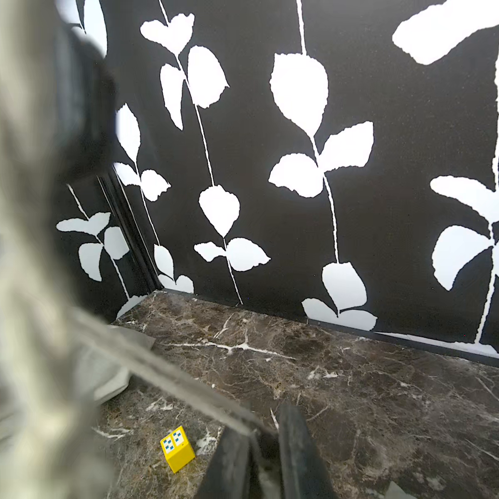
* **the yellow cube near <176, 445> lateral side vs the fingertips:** left
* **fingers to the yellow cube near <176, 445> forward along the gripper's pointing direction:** 5.7 in
